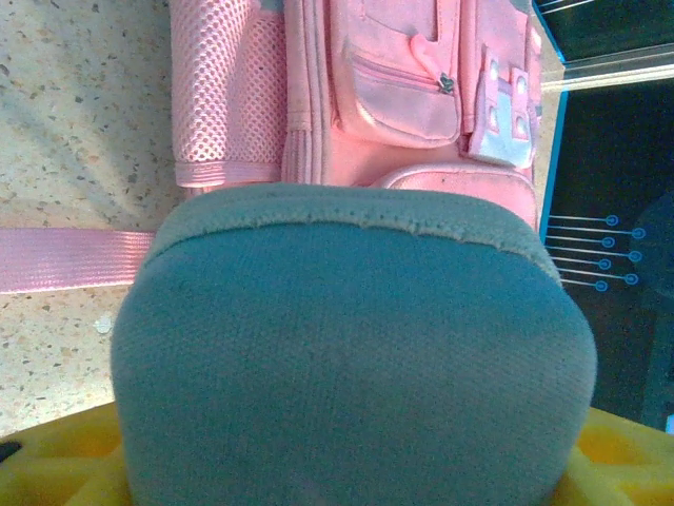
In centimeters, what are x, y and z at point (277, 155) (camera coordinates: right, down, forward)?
(-2.8, -4.6, 19.3)

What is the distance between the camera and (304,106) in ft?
0.62

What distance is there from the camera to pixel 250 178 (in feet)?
0.61

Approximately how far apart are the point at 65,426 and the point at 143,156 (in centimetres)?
15.7

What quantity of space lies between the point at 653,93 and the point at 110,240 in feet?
2.67

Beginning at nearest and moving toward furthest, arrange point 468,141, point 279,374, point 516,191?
point 279,374 < point 468,141 < point 516,191

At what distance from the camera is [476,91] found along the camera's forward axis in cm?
28.2

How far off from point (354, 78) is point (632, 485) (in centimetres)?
18.4

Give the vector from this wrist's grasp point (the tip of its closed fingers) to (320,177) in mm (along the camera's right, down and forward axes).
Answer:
(-9, -70, 103)

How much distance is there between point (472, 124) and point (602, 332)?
0.56 meters

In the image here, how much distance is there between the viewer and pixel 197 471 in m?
0.05

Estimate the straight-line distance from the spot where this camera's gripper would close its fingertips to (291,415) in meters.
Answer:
0.04

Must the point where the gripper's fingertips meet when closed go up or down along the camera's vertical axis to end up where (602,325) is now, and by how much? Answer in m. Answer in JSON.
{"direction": "down", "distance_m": 0.085}

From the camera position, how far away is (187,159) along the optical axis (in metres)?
0.17

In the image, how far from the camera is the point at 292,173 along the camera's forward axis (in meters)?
0.19

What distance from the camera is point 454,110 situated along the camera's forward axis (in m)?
0.26

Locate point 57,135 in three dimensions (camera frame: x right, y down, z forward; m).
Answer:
(-0.118, -0.049, 0.171)

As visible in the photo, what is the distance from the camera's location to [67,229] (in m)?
0.17

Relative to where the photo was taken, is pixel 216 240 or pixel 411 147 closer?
pixel 216 240

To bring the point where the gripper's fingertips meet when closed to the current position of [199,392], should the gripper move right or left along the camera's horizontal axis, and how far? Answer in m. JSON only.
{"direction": "left", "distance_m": 0.018}

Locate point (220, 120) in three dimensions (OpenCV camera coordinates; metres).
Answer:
(-0.048, -0.055, 0.170)

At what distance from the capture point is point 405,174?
0.746 feet

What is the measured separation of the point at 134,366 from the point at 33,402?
0.17 meters

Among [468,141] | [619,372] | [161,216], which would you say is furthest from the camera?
[619,372]

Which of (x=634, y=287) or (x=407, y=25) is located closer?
(x=407, y=25)

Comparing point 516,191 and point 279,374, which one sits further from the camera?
point 516,191

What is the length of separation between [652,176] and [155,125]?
0.74 metres
